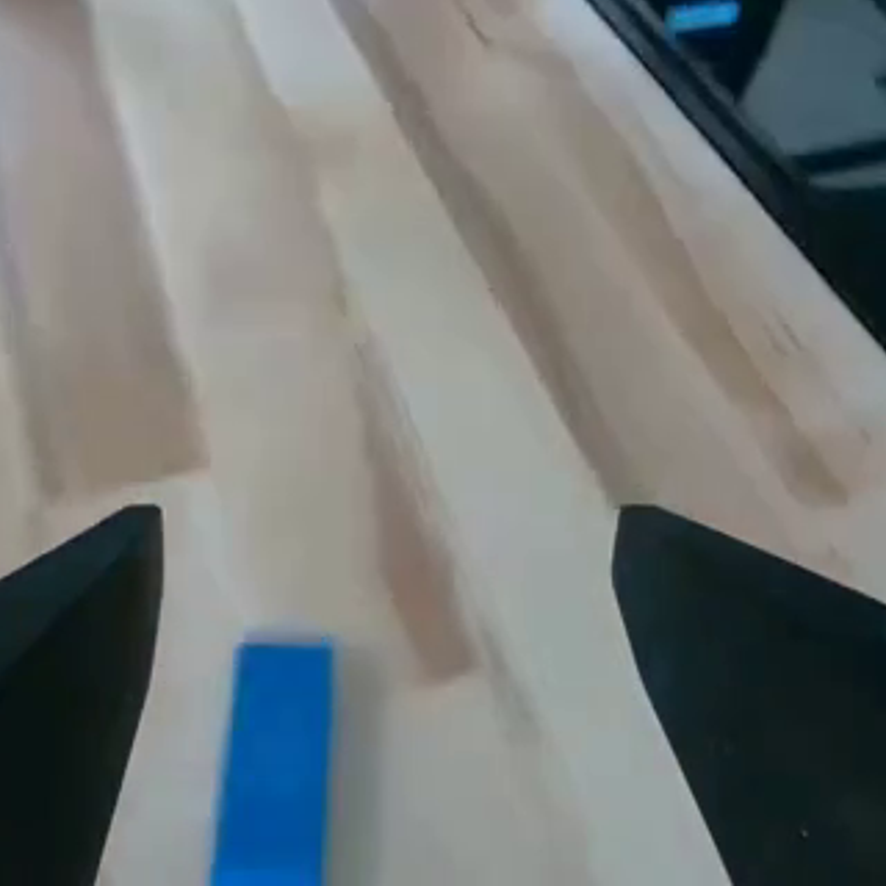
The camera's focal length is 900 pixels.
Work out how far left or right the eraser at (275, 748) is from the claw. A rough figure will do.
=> left by 2 centimeters
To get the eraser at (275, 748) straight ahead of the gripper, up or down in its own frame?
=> down
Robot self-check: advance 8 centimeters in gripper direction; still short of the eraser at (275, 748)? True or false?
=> false
